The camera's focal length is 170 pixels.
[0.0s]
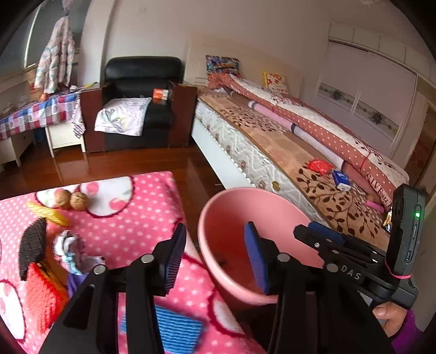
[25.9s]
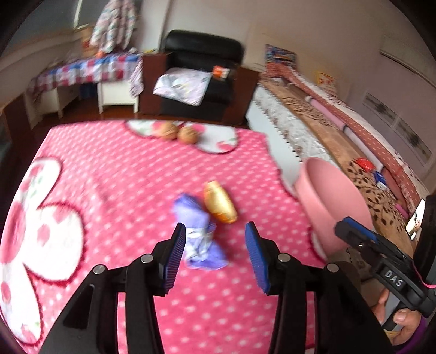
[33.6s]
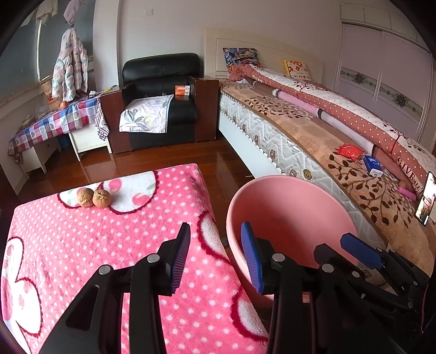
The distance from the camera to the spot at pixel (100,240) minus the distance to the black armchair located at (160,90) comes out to -112.1 cm.
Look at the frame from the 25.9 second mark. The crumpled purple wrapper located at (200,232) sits 17.3 cm from the camera.
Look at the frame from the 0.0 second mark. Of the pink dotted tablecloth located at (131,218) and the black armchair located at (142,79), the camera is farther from the black armchair.
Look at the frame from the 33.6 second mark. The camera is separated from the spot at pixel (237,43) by 128.2 cm.
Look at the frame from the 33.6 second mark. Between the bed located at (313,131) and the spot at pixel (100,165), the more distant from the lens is the spot at pixel (100,165).
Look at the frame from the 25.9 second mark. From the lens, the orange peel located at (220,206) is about 21.9 cm away.
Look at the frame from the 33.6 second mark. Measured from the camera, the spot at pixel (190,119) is 119.6 cm away.
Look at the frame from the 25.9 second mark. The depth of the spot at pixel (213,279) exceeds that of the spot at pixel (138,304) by 11.6 cm.
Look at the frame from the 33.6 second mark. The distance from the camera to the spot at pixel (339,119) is 53.0 cm.
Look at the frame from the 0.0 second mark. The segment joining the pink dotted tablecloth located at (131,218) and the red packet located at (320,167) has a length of 55.1 cm.
